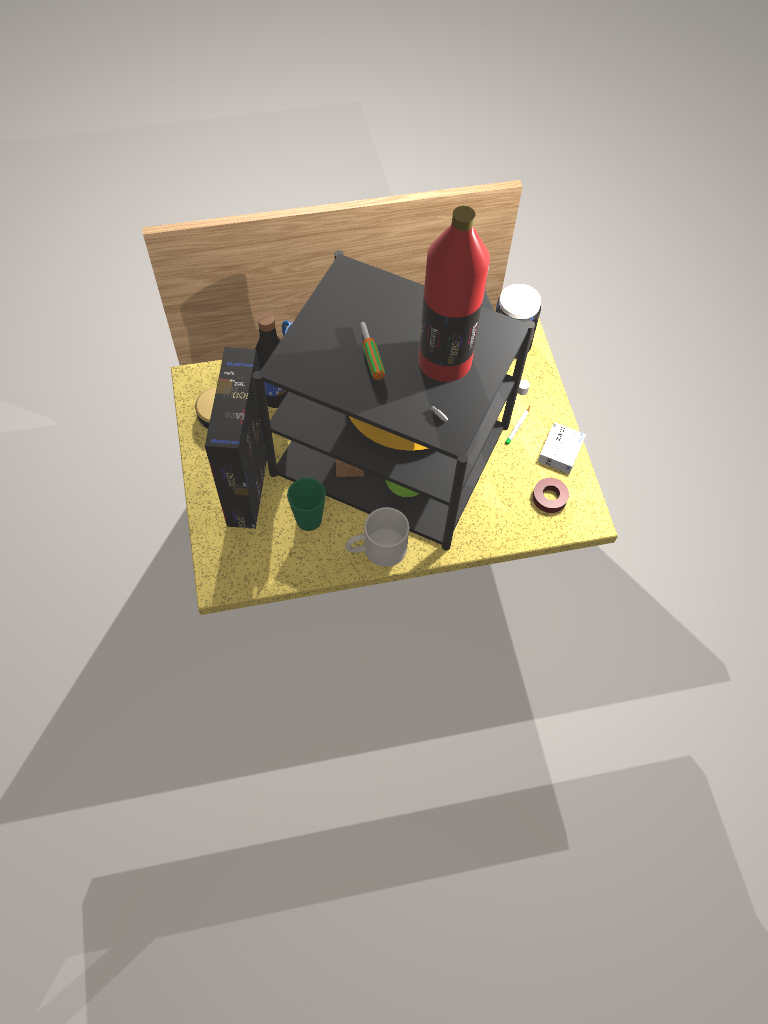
camera-to-screwdriver at x=372, y=354 distance: 1.46 m
sensor-to-mug at x=385, y=533 distance: 1.67 m
farther of the box at x=561, y=448 and the surface at x=568, y=845: the surface at x=568, y=845
closer to viewer the surface at x=250, y=475 vs the surface at x=538, y=861: the surface at x=250, y=475
the surface at x=345, y=465 depth value: 1.68 m
camera-to-surface at x=86, y=382 distance: 2.82 m
